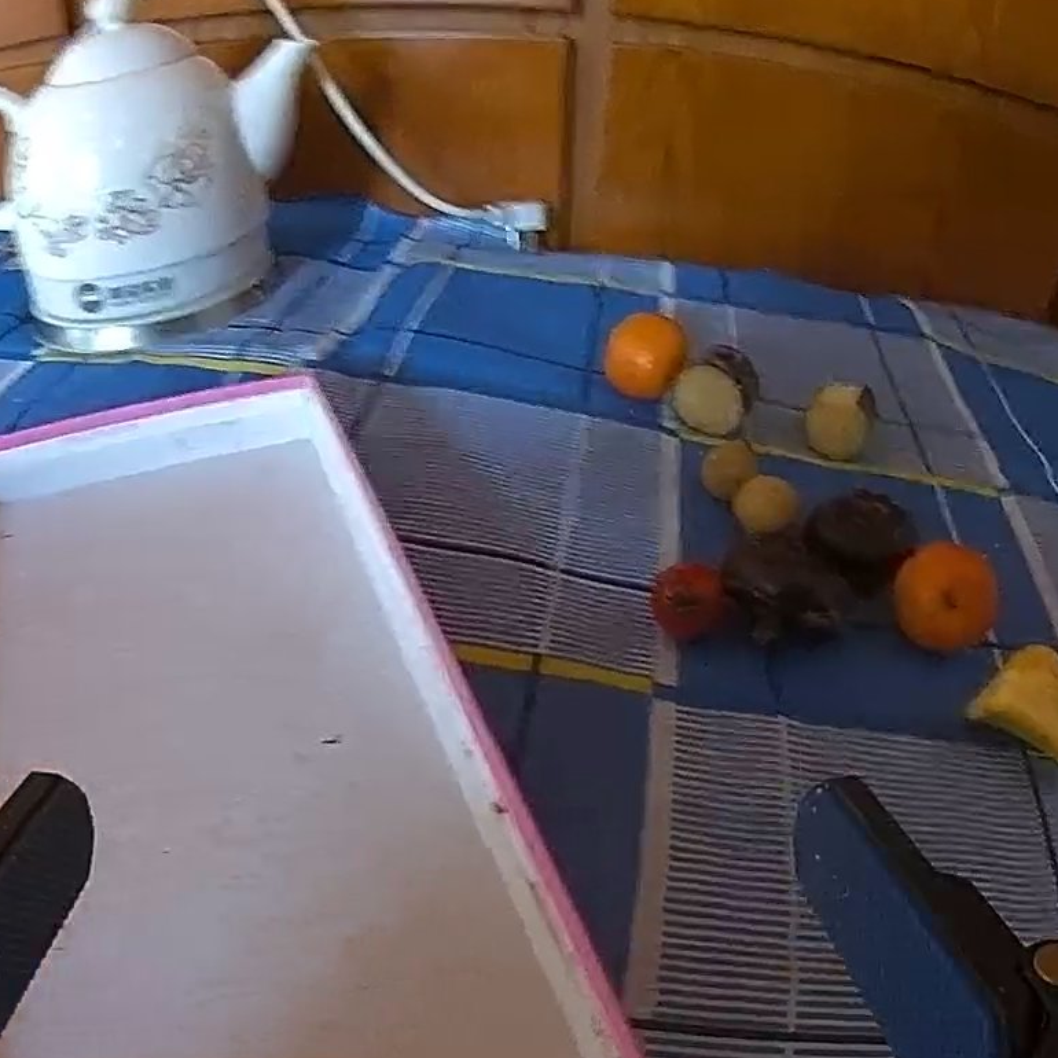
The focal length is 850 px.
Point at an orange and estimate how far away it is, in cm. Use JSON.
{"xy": [645, 352], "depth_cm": 37.6}
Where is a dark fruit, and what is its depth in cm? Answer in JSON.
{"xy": [860, 522], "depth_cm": 29.4}
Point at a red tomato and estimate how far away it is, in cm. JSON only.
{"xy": [689, 601], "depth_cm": 26.1}
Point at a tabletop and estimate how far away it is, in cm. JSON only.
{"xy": [586, 809], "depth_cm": 21.9}
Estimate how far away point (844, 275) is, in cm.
54.1
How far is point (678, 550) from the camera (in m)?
0.31
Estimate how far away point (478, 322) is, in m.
0.45
